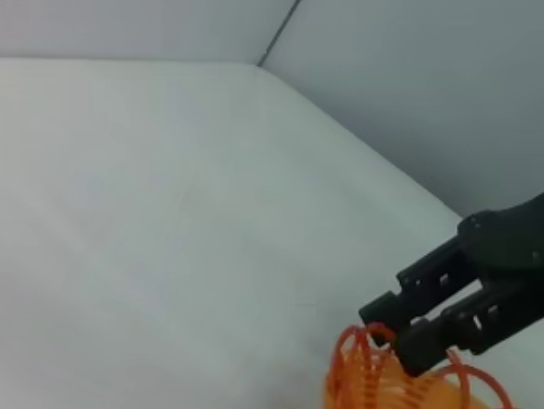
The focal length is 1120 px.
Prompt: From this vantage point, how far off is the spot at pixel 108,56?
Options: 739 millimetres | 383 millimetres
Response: 739 millimetres

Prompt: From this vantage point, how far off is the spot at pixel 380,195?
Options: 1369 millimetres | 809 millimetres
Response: 809 millimetres

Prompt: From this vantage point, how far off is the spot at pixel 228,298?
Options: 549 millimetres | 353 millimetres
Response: 549 millimetres

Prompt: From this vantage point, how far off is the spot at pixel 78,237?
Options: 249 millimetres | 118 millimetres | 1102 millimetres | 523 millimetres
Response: 523 millimetres

